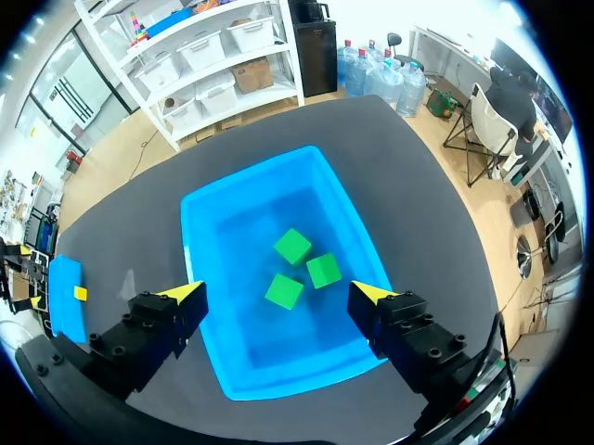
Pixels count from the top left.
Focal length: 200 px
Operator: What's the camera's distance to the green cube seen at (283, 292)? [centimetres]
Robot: 18.6
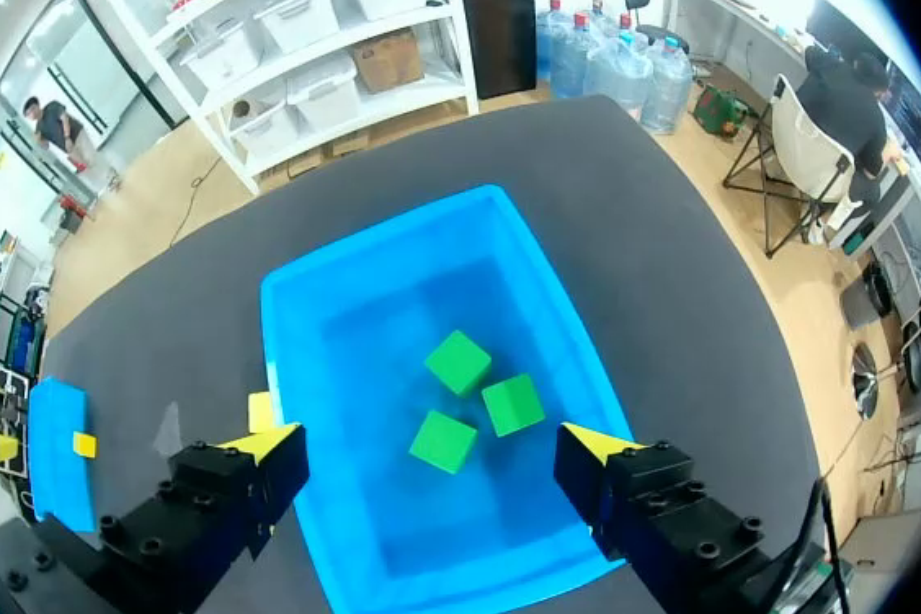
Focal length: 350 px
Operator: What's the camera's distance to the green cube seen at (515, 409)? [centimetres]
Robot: 18.7
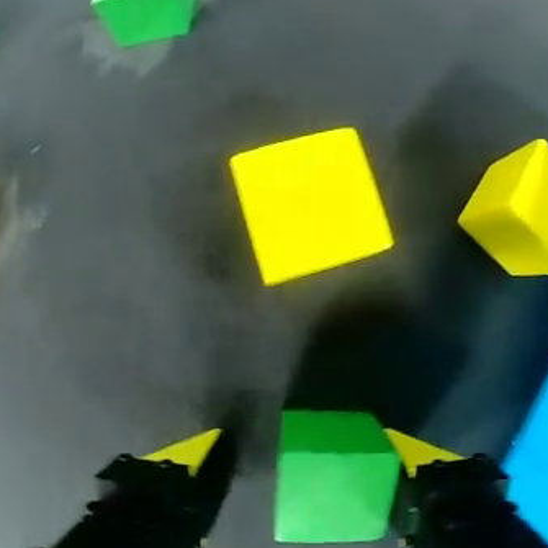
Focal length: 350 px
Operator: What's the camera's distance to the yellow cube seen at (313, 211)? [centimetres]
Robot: 7.0
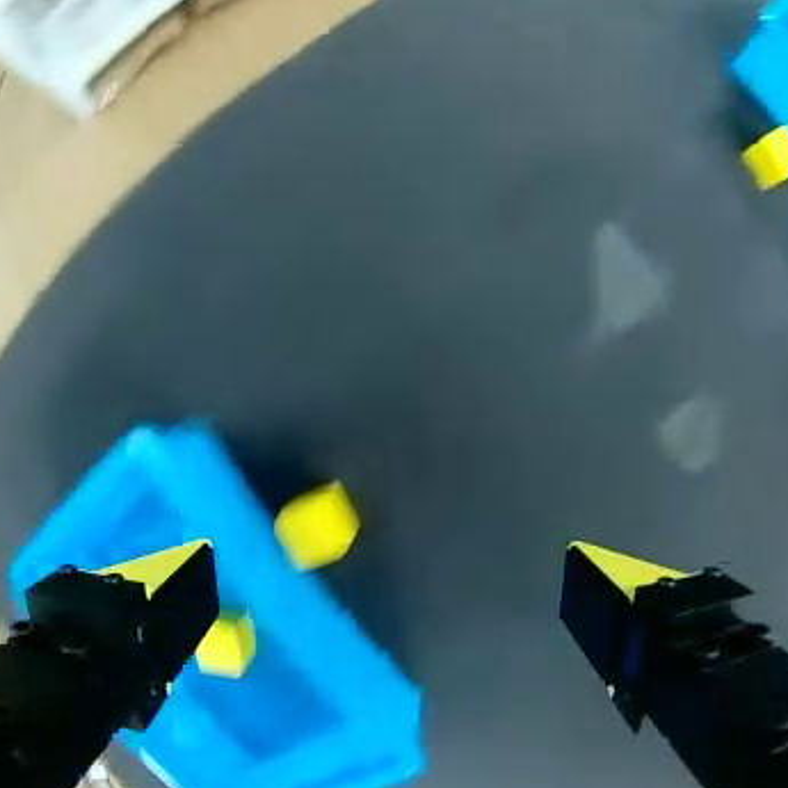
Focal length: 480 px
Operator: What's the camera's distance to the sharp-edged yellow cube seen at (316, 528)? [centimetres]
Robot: 24.2
